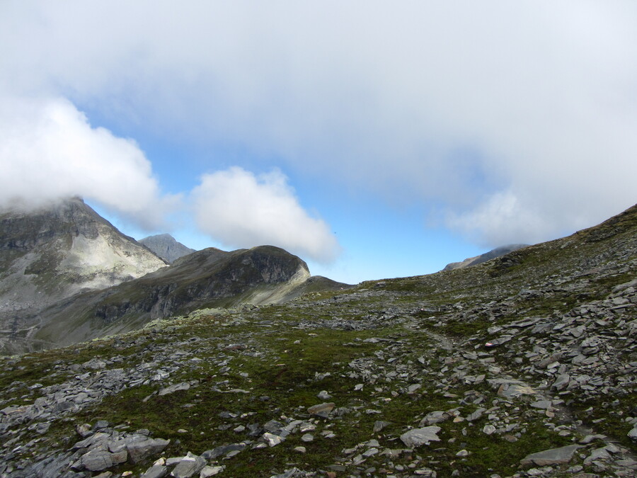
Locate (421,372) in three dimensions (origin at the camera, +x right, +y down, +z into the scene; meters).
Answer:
(5.44, 7.03, 17.44)

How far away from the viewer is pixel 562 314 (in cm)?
2016

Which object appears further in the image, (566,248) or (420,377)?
(566,248)

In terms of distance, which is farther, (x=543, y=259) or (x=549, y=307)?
(x=543, y=259)

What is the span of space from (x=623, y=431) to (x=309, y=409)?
33.5 ft

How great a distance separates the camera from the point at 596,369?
1313 cm

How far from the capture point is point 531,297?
89.9 ft

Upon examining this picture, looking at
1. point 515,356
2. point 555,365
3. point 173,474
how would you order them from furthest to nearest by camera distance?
point 515,356
point 555,365
point 173,474

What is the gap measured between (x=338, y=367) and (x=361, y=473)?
965 cm

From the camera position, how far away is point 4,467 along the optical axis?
11.6 metres

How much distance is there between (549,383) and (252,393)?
12886 mm

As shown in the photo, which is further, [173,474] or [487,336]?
[487,336]

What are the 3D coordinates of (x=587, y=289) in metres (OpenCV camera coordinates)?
(20.09, 3.80, 24.62)

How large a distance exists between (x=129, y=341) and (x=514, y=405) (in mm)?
27537

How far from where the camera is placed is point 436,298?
4900 centimetres

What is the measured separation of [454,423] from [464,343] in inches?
436

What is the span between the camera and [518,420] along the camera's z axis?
11.0 metres

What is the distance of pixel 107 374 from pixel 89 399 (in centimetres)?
339

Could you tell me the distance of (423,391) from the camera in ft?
49.3

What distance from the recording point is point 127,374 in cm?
1938

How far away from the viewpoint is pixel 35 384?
18969mm

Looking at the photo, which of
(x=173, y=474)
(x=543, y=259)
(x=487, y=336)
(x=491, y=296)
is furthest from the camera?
(x=543, y=259)

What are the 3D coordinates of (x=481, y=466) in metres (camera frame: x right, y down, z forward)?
(4.42, 6.16, 8.95)
